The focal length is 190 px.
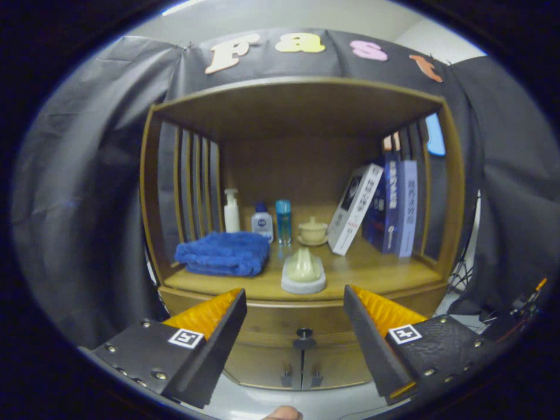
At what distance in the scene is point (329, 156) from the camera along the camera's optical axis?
0.567 metres

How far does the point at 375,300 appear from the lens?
0.347 feet

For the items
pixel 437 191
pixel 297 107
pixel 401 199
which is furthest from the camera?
pixel 437 191

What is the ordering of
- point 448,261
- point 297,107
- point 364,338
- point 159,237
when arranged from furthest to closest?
1. point 297,107
2. point 159,237
3. point 448,261
4. point 364,338

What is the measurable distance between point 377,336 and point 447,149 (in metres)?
0.345

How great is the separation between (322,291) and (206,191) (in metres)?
0.415

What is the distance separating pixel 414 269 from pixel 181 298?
450 millimetres

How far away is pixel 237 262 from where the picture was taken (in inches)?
12.57

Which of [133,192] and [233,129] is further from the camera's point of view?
[133,192]

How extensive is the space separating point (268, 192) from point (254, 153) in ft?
0.503

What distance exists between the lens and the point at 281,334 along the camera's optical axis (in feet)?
0.824

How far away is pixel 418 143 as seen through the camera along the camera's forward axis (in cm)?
31.7

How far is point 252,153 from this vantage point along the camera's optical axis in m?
0.588

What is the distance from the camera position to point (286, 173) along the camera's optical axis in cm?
58.6

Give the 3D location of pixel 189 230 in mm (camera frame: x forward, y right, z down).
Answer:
(424, -218, 53)

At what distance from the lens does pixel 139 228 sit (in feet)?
2.039

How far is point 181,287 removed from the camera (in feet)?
0.948

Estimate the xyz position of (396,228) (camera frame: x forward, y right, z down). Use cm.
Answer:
(38.3, 26.8, 4.8)

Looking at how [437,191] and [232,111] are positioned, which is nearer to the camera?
[232,111]

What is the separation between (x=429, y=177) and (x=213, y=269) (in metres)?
0.479

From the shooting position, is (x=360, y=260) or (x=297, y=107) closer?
(x=297, y=107)

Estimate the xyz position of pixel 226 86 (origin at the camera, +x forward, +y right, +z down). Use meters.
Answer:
(0.246, -0.095, -0.237)

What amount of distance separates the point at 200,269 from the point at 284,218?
0.268m
